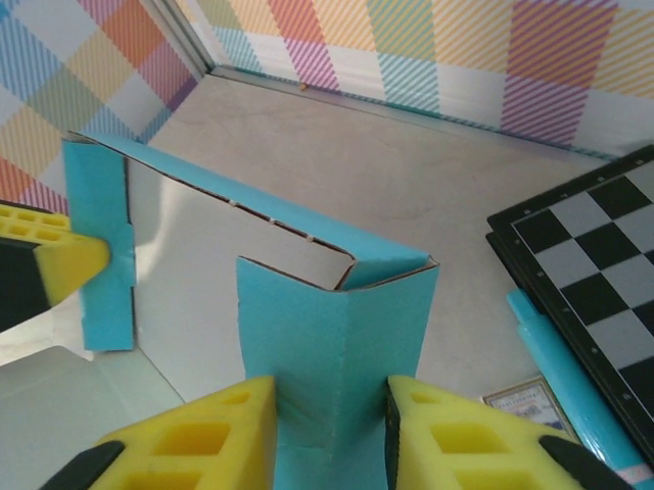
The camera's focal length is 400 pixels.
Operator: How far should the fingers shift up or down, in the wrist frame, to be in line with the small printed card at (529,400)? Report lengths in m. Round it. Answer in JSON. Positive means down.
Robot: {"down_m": 0.21}
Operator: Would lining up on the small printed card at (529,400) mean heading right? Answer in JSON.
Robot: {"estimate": true}
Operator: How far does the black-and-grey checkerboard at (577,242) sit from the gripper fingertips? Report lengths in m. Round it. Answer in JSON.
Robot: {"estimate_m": 0.39}
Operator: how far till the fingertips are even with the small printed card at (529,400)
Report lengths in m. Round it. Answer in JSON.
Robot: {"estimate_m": 0.19}
